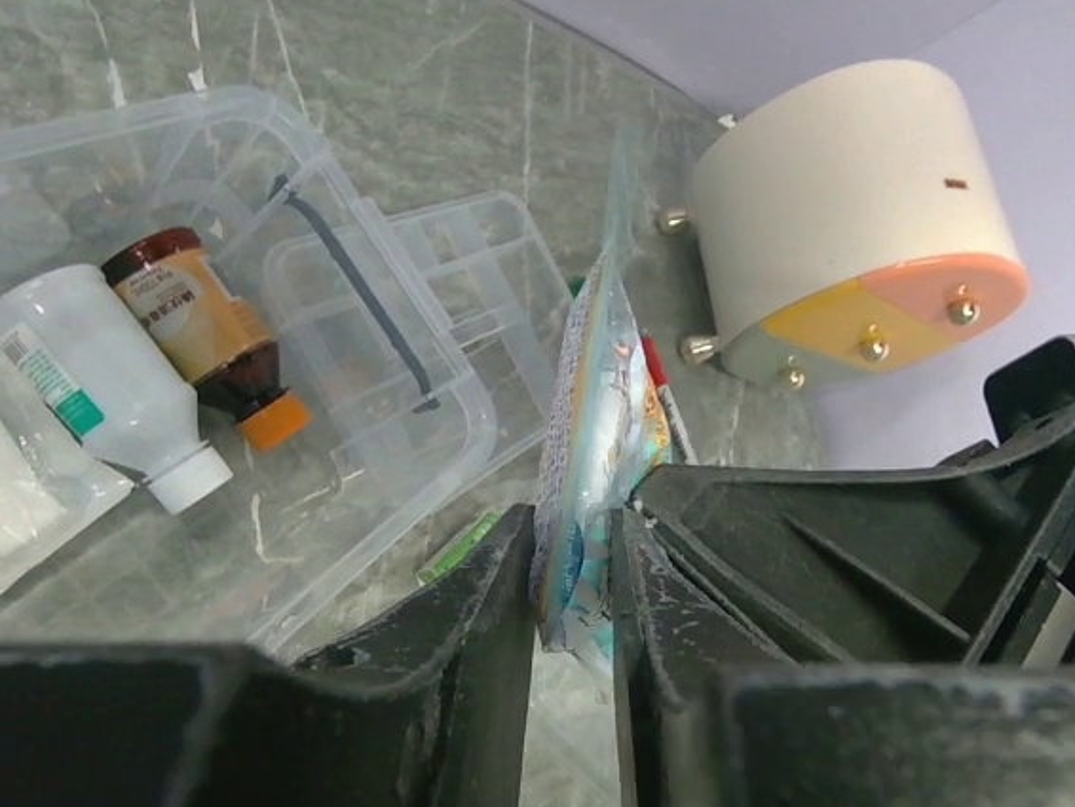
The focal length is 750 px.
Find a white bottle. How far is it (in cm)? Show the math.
Position in the image: (69, 333)
Edges: (66, 426), (160, 352)
Size in the image = √((160 − 66)² + (426 − 352)²) = 120 px
Actual size ≈ 4.3 cm
Distance = focal length × actual size / size in the image = 750 × 4.3 / 120 = 26.9 cm
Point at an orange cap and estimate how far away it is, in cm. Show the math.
Position in the image: (285, 414)
Edges: (247, 441), (302, 404)
Size in the image = √((302 − 247)² + (441 − 404)²) = 66 px
Actual size ≈ 2.9 cm
Distance = focal length × actual size / size in the image = 750 × 2.9 / 66 = 33.0 cm
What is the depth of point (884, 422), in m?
0.813
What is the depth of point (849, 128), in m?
0.535
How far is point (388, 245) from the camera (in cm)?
29.6
